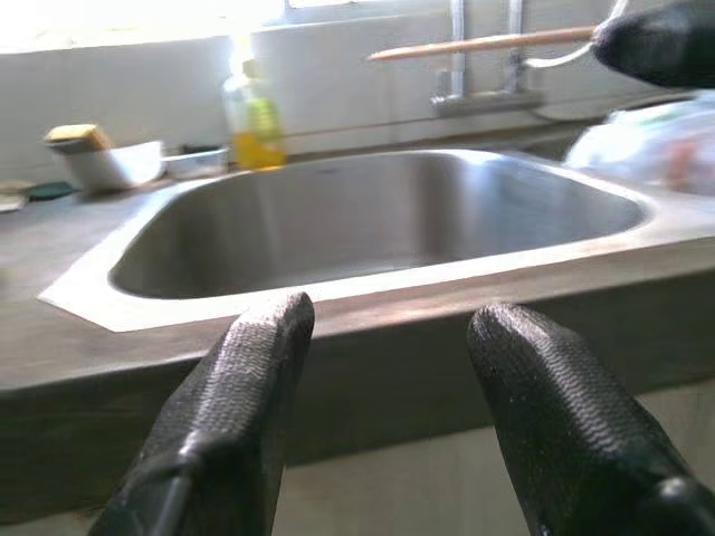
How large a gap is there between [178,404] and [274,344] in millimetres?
17

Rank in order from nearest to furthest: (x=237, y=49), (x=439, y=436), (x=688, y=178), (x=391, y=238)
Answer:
(x=439, y=436) → (x=688, y=178) → (x=237, y=49) → (x=391, y=238)

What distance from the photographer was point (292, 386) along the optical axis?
7.9cm

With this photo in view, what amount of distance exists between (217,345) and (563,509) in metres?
0.06

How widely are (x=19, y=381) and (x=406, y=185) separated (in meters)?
0.55

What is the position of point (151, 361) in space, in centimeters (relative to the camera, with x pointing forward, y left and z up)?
(20.8, 9.7, -4.3)

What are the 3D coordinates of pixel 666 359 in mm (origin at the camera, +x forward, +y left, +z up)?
(250, -169, -51)

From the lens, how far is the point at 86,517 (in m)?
0.25

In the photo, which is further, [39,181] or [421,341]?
[39,181]

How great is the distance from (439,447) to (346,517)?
7.7 cm

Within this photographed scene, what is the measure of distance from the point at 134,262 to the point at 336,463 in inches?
9.58

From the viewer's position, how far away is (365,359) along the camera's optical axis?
0.713 ft

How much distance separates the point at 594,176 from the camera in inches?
17.19

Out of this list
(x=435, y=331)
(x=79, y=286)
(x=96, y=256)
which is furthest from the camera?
(x=96, y=256)

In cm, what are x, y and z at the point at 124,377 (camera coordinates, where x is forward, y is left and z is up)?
(20.3, 10.7, -5.0)

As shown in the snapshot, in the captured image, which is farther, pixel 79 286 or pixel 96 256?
pixel 96 256

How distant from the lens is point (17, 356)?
224 mm

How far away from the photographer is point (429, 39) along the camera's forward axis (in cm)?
68.0

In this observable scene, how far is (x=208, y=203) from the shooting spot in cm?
59.2

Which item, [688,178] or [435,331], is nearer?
[435,331]

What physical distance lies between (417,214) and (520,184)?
0.17 m

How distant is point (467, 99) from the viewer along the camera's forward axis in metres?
0.62

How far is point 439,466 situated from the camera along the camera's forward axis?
27.4 centimetres
